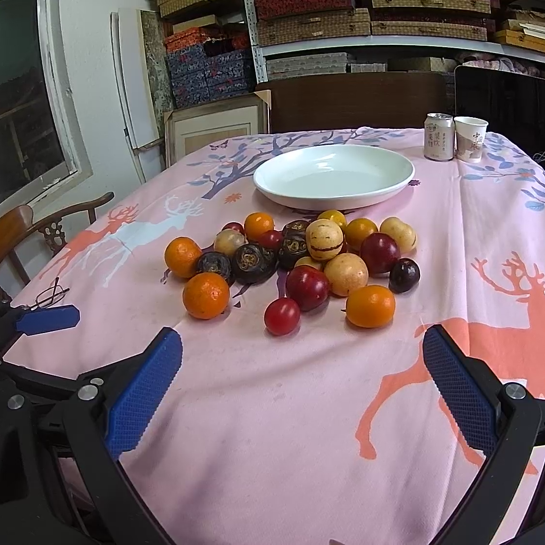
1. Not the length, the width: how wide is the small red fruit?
I'd estimate 3.1 centimetres.
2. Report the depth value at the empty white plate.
That's 50.4 centimetres.
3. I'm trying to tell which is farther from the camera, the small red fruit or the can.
The can.
